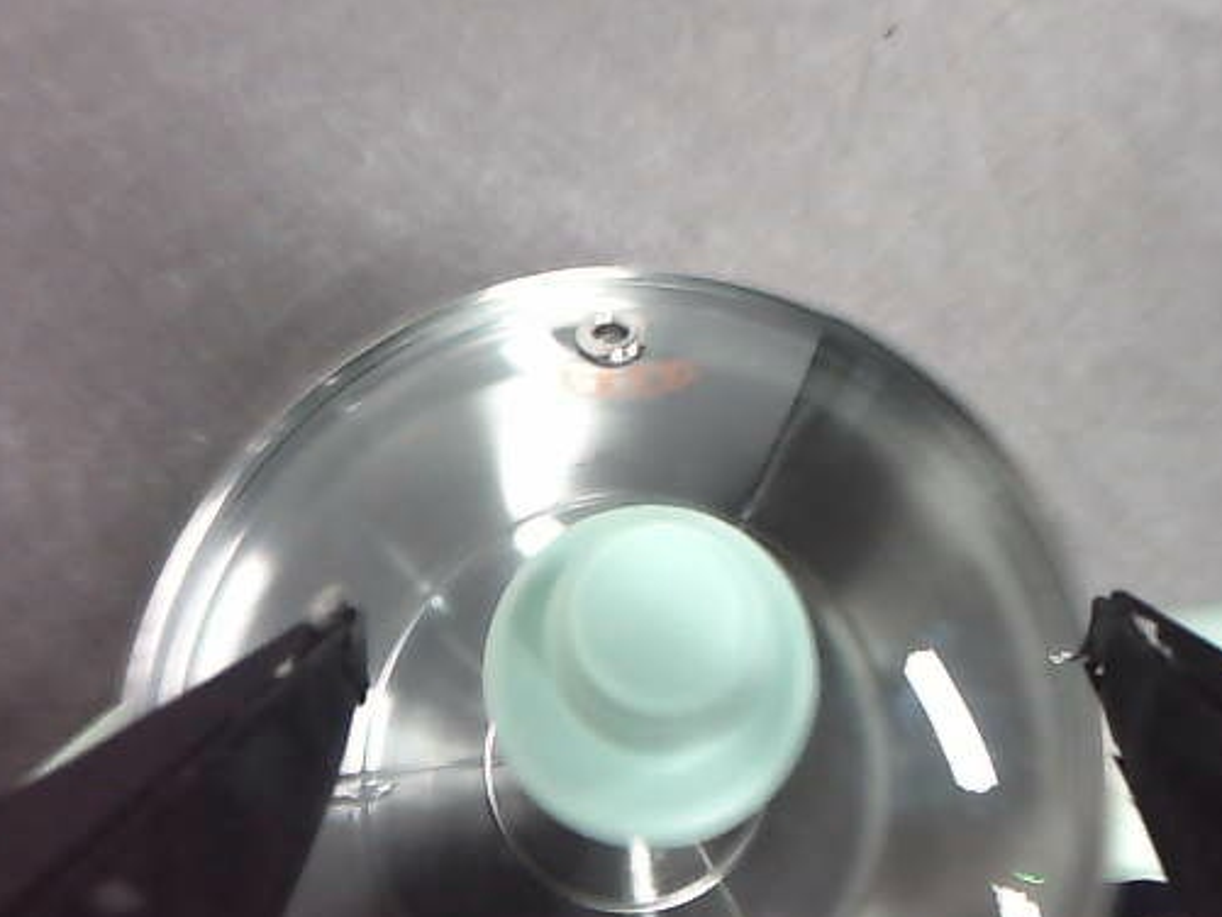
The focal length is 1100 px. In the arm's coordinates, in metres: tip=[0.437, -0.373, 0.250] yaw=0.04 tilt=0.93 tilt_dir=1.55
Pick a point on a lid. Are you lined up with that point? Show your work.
Lid: at (574, 432)
Spot straight below the gripper: (724, 702)
Offset right in the image ≈ -0.027 m
Offset up in the image ≈ 0.071 m
Image right, in the arm's axes = (cos(yaw), sin(yaw)) = (cos(0.04), sin(0.04)) = (0.999, 0.040)
Image up, in the arm's axes = (-sin(yaw), cos(yaw)) = (-0.040, 0.999)
Move = offset right × image right + offset up × image up = -0.027 × (0.999, 0.040) + 0.071 × (-0.040, 0.999) = (-0.030, 0.070) m
New position = tip + move = (0.437, -0.373) + (-0.030, 0.070) = (0.407, -0.303) m
Length of the move = √((-0.030)² + 0.070²) = 0.076 m
Lined up (within 0.02 m)? 0.076 ≥ 0.02, so no
